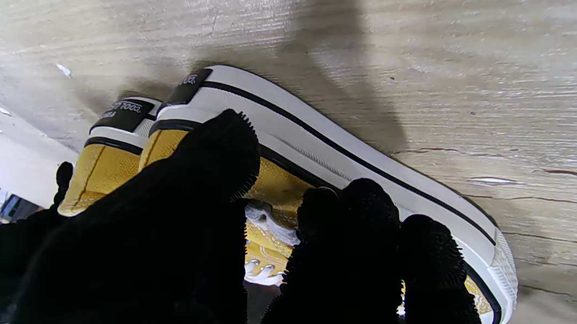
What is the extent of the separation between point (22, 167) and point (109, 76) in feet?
1.345

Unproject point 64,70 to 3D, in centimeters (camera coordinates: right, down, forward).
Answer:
(-12.5, -5.1, 16.3)

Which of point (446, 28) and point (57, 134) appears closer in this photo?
point (446, 28)

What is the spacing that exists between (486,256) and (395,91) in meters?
0.097

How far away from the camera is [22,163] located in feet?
1.342

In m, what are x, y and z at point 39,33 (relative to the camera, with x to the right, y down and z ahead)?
(-0.119, -0.061, 0.140)

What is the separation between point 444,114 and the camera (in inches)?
4.36

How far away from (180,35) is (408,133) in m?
0.099

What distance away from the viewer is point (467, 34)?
83 millimetres

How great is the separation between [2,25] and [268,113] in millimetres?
145

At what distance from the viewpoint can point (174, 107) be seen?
4.51 inches

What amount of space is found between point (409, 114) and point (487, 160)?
1.64 inches

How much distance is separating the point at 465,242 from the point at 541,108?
0.230 ft

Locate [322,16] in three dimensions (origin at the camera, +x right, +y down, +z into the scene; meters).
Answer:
(0.010, -0.044, 0.091)

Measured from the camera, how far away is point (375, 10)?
0.084 m

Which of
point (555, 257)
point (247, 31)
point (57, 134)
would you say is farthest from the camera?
point (57, 134)

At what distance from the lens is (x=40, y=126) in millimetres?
257

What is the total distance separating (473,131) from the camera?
0.113m

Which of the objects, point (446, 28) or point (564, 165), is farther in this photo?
point (564, 165)

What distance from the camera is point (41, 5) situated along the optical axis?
0.123 meters

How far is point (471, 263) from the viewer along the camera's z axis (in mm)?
142

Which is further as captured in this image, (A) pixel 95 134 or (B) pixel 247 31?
(A) pixel 95 134

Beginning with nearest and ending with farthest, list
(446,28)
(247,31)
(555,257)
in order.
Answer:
(446,28)
(247,31)
(555,257)
